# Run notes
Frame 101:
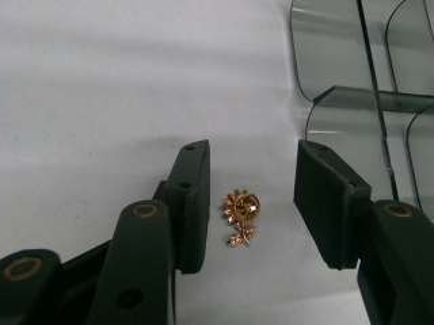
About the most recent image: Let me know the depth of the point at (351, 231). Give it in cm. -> about 7.1 cm
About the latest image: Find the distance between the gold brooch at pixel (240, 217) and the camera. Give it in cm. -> about 11.4 cm
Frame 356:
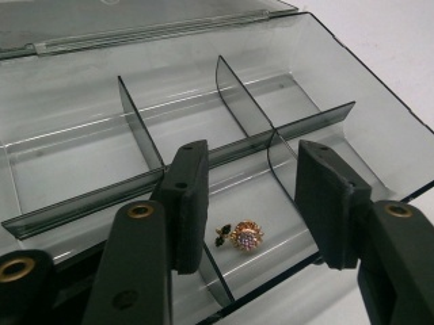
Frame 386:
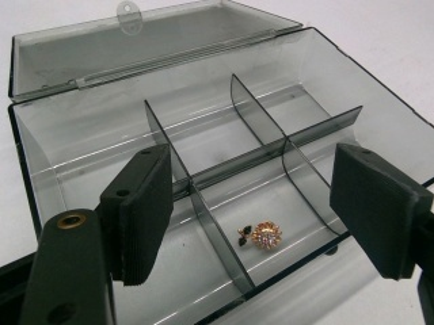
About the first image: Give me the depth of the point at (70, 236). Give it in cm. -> about 10.2 cm
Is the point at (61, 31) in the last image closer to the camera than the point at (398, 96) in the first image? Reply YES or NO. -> NO
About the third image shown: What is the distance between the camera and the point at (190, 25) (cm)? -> about 25.3 cm
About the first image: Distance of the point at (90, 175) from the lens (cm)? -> about 10.8 cm
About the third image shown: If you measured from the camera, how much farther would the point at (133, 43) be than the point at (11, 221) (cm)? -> about 8.2 cm
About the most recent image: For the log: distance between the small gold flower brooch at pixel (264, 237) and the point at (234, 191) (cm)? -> about 3.2 cm
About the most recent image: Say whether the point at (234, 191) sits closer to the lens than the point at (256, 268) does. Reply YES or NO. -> NO
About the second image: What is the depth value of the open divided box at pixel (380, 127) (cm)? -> about 15.6 cm
